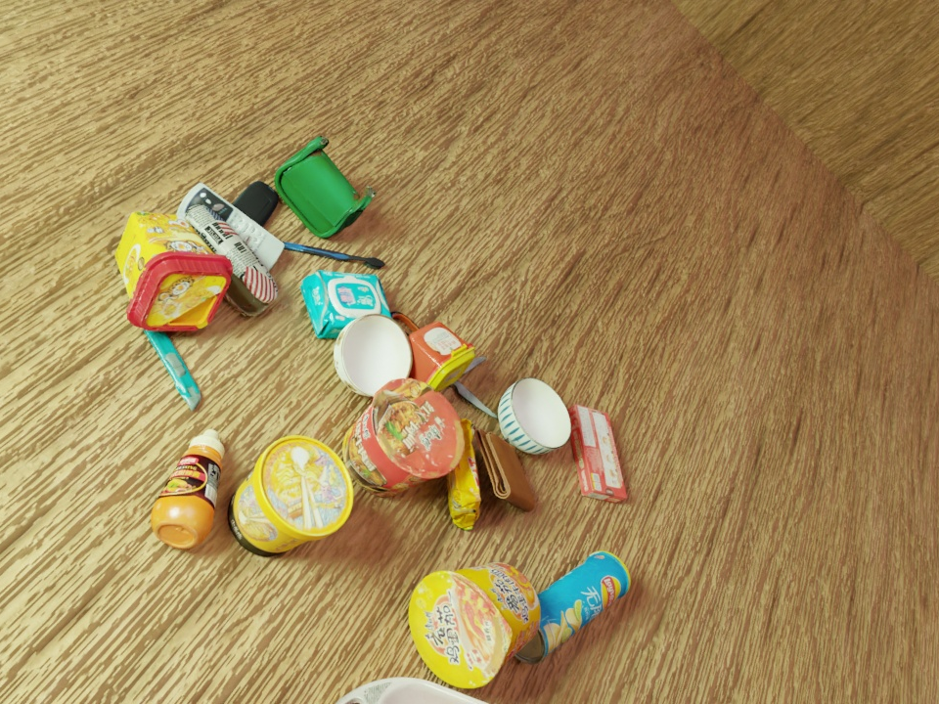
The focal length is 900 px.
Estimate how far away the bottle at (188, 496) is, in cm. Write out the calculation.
Edges: (217, 432), (158, 539)
Real size across the line of sight ≈ 13.6 cm
Apparent size = √((217 - 158)² + (539 - 432)²) = 122 px
Depth = focal length · real size / apparent size = 900 · 13.6 / 122 = 100.3 cm
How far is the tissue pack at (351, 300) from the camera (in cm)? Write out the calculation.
Edges: (307, 310), (382, 286)
Real size across the line of sight ≈ 11.3 cm
Apparent size = √((382 - 307)² + (310 - 286)²) = 79 px
Depth = focal length · real size / apparent size = 900 · 11.3 / 79 = 128.7 cm
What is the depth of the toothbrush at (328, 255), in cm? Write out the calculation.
Edges: (284, 247), (384, 264)
Real size across the line of sight ≈ 15.2 cm
Apparent size = √((384 - 284)² + (264 - 247)²) = 101 px
Depth = focal length · real size / apparent size = 900 · 15.2 / 101 = 135.4 cm
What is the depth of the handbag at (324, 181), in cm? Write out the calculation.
Edges: (291, 156), (351, 224)
Real size across the line of sight ≈ 13.4 cm
Apparent size = √((351 - 291)² + (224 - 156)²) = 91 px
Depth = focal length · real size / apparent size = 900 · 13.4 / 91 = 132.5 cm
